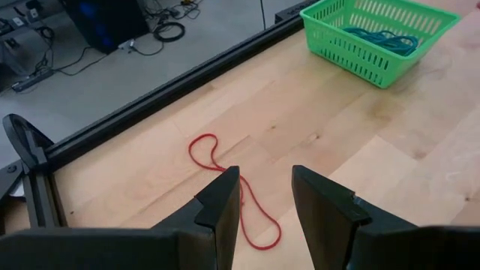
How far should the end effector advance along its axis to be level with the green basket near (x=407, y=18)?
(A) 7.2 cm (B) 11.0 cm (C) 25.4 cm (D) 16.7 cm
C
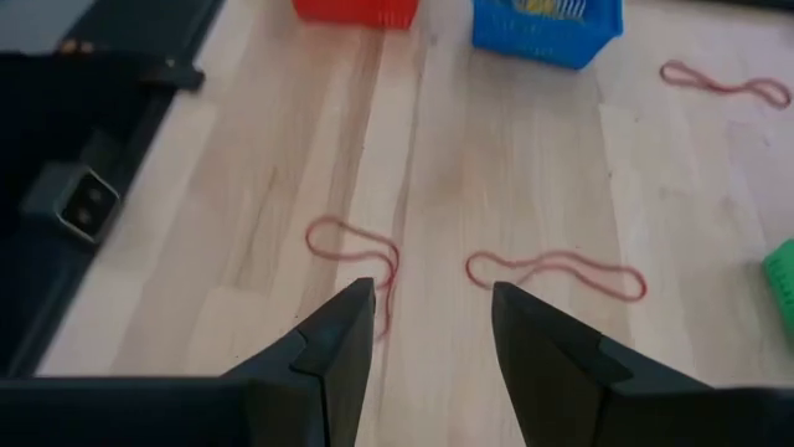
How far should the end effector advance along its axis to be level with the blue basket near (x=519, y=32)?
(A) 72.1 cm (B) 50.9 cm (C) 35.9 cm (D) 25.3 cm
C
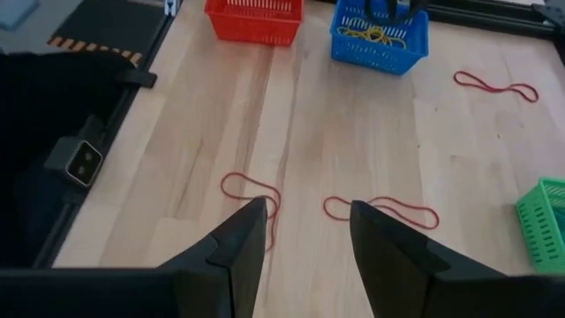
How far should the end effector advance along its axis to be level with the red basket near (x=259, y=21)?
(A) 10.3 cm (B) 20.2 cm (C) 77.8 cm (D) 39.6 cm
D
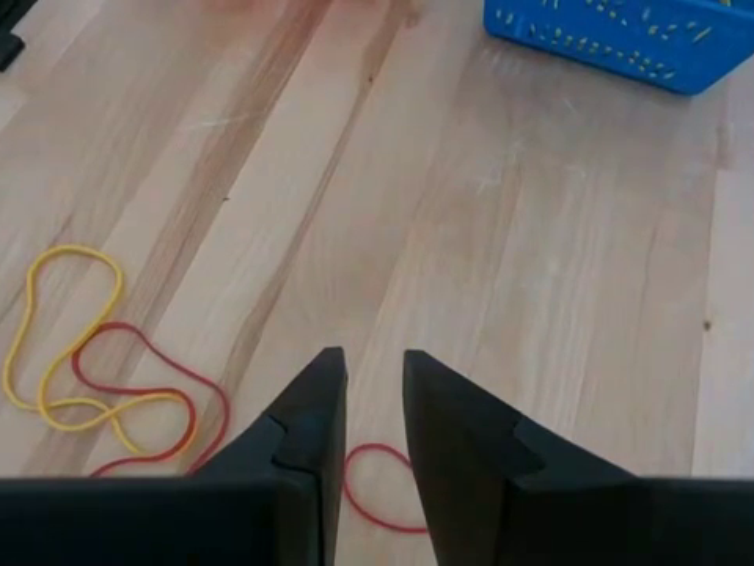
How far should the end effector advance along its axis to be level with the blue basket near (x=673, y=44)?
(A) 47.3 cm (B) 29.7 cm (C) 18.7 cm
C
